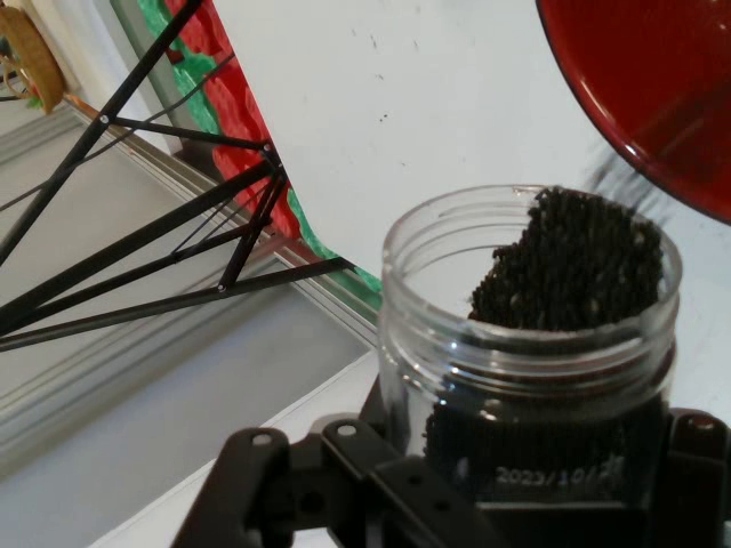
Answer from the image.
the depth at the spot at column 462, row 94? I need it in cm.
41.4 centimetres
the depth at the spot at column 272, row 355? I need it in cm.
103.2 centimetres
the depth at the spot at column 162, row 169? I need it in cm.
169.7 centimetres
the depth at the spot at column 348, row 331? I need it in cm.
101.8 centimetres
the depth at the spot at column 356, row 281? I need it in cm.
98.5 centimetres
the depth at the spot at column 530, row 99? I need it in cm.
36.7 centimetres
